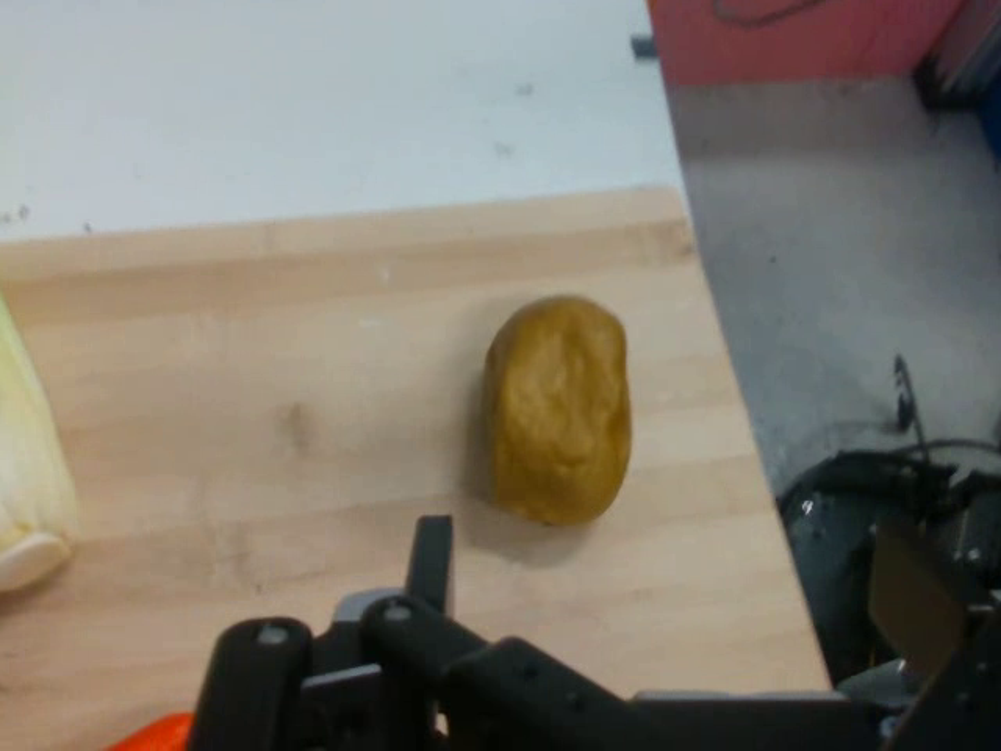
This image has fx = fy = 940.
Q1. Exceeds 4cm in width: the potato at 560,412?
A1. yes

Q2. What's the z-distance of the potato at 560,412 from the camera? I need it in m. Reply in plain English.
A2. Relative to the camera, the potato at 560,412 sits at a depth of 0.352m.

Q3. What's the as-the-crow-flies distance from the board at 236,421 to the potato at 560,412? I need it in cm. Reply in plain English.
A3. The distance of the board at 236,421 from the potato at 560,412 is about 13.4cm.

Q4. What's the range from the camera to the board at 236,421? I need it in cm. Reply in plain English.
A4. In this image, the depth of the board at 236,421 is roughly 38.6cm.

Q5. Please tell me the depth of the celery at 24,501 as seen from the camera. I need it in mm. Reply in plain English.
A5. The depth of the celery at 24,501 is 326mm.

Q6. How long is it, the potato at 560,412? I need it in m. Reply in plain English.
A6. The longest side of the potato at 560,412 is approximately 0.091m.

